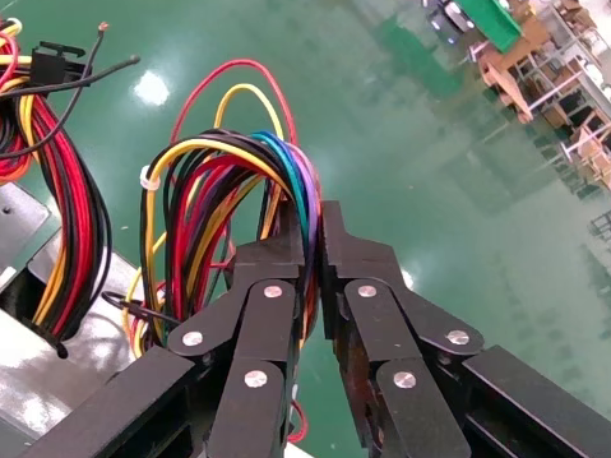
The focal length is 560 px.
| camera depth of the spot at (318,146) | 238 cm |
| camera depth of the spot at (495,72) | 440 cm |
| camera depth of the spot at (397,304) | 11 cm |
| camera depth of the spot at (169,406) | 9 cm |
